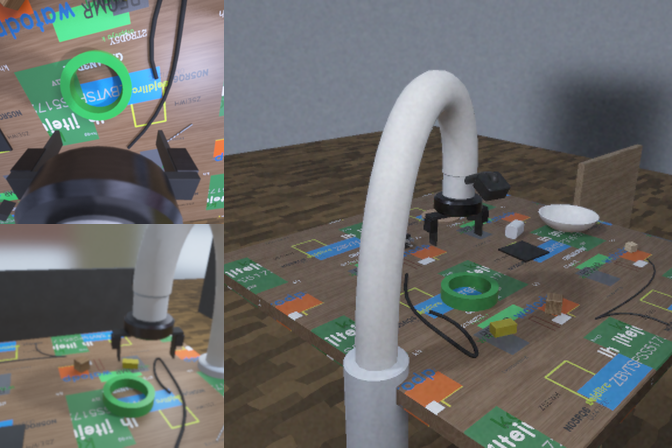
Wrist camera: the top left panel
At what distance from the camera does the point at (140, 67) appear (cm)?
20.8
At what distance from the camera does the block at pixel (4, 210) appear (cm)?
35.3
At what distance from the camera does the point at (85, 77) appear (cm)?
21.7
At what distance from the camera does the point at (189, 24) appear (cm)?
18.1
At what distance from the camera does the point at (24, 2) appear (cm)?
17.6
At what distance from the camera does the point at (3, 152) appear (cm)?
29.3
